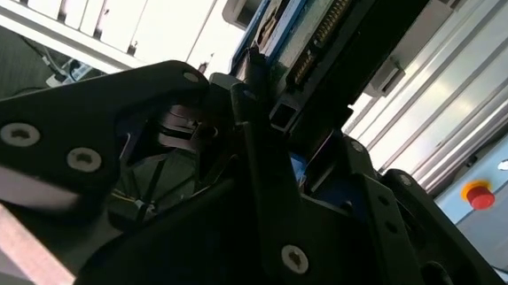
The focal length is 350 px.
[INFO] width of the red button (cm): 2.7
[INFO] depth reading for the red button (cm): 43.2
